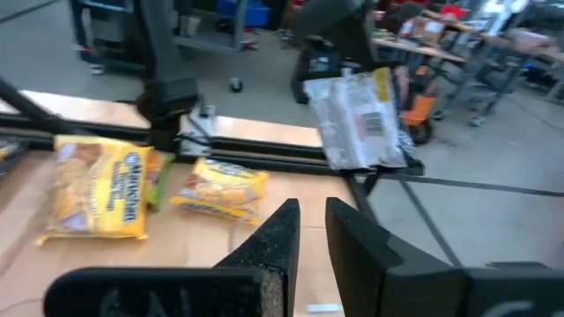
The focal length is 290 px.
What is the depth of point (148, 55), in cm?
42.9
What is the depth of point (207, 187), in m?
0.44
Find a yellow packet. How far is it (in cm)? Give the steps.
Position in the image: (222, 193)
Opposite edges: (187, 181), (261, 198)
Apparent size = sqrt((261 - 187)^2 + (198 - 181)^2) = 76 px
Physical size ≈ 12.1 cm
Distance = focal length * physical size / apparent size = 290 * 12.1 / 76 = 46.2 cm
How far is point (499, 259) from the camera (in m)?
1.78
